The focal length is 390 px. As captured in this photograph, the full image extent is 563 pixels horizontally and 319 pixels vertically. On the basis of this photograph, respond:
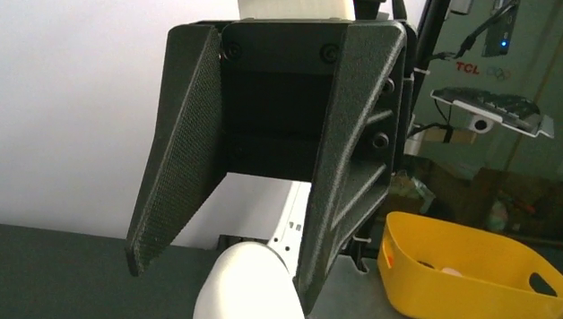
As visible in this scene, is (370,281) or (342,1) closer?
(342,1)

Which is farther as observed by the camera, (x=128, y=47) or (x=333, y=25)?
(x=128, y=47)

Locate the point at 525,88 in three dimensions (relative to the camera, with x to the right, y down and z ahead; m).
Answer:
(1.694, -0.499, 2.822)

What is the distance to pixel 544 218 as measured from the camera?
331.6cm

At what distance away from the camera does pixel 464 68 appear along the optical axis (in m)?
2.686

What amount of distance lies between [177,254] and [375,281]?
1.293 ft

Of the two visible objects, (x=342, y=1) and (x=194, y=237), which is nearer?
(x=342, y=1)

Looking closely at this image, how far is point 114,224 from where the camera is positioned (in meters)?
0.762

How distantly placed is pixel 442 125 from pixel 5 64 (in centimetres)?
82.7

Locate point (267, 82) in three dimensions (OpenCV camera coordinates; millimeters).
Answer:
(-6, -33, 167)

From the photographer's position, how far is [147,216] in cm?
12.6

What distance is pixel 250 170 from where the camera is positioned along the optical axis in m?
0.183

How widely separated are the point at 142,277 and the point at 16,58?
1.415ft

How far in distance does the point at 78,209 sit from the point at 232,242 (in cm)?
31.3

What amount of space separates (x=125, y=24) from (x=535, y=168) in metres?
3.315

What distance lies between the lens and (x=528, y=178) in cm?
314.1

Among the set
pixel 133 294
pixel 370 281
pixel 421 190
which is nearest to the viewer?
pixel 133 294

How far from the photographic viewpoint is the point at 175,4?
2.111ft

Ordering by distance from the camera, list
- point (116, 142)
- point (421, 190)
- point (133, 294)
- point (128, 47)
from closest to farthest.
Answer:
point (133, 294), point (128, 47), point (116, 142), point (421, 190)

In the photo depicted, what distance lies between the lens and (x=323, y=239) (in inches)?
4.45

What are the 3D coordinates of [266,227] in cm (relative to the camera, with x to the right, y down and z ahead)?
(-3.3, 14.3, 83.2)

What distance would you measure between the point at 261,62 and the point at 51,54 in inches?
24.70

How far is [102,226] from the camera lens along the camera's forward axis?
759mm
